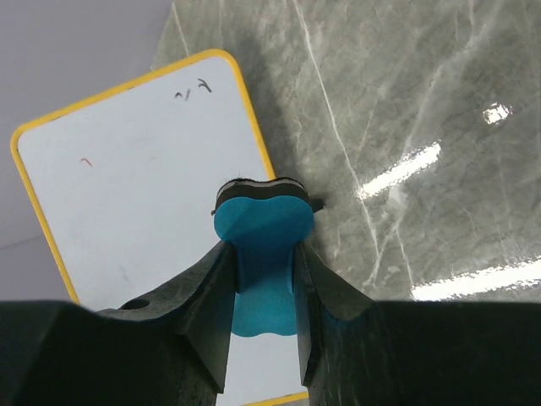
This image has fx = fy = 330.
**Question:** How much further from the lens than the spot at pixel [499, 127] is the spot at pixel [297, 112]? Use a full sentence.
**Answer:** How much farther the spot at pixel [297, 112] is than the spot at pixel [499, 127] from the camera: 9.3 cm.

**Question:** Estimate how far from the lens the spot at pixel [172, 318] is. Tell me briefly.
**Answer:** The spot at pixel [172, 318] sits 6.1 cm from the camera.

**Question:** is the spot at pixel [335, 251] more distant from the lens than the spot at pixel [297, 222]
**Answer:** Yep.

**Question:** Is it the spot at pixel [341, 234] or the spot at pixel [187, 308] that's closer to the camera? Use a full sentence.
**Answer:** Of the spot at pixel [187, 308] and the spot at pixel [341, 234], the one nearer the lens is the spot at pixel [187, 308].

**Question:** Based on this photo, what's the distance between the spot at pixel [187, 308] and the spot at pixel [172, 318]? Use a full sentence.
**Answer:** A string stretched from the spot at pixel [187, 308] to the spot at pixel [172, 318] would measure 1.1 cm.

